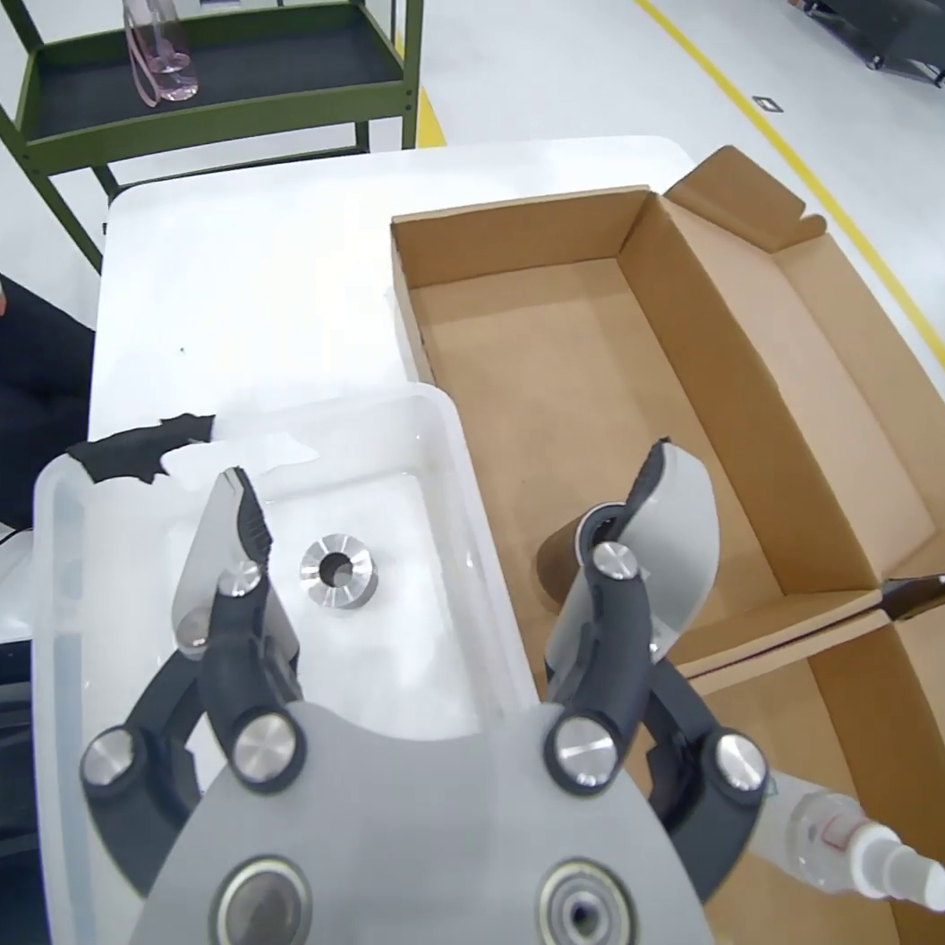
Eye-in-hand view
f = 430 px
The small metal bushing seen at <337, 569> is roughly 4.0 cm across.
